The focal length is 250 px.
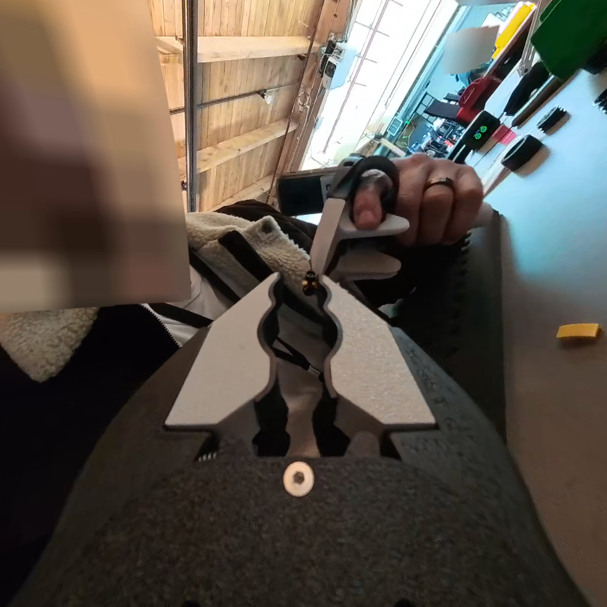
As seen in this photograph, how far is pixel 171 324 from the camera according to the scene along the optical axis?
0.954 ft

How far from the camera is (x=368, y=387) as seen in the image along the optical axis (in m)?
0.072

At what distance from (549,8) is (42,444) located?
0.897 meters

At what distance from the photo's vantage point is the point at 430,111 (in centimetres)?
261.9

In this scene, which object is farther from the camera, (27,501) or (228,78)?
(228,78)

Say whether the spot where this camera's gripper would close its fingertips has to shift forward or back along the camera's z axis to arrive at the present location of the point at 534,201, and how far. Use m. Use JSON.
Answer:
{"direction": "forward", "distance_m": 0.122}

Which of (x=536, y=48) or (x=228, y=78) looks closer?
(x=536, y=48)

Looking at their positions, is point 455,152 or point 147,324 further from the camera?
point 455,152

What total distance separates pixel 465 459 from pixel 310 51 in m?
5.586

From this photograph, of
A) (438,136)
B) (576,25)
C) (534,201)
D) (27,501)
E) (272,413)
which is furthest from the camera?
(438,136)

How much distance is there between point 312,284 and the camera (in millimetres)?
154

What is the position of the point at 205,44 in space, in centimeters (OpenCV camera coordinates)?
(-103.6, -272.1, 267.8)

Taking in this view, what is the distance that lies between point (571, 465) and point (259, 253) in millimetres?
303

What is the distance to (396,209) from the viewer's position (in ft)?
0.649

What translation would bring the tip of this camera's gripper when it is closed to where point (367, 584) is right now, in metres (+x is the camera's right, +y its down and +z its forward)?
(0.010, 0.057, -0.114)

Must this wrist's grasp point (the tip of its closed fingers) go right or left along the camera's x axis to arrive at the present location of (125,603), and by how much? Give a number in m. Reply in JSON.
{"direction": "left", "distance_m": 0.025}

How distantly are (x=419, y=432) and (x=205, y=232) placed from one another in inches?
13.51

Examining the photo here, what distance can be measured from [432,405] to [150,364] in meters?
0.273

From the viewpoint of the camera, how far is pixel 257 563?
4.0cm

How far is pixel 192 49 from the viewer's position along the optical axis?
237.9cm

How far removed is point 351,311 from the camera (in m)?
0.103

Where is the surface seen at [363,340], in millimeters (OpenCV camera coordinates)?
(21, 13, 89)

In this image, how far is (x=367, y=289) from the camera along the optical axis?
0.367 m

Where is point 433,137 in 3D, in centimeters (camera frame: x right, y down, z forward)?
(253.0, -323.8, 496.4)

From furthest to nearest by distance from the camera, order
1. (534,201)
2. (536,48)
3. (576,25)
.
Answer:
1. (536,48)
2. (576,25)
3. (534,201)

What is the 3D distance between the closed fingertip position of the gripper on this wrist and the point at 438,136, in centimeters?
628.8

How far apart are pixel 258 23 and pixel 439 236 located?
464.7 cm
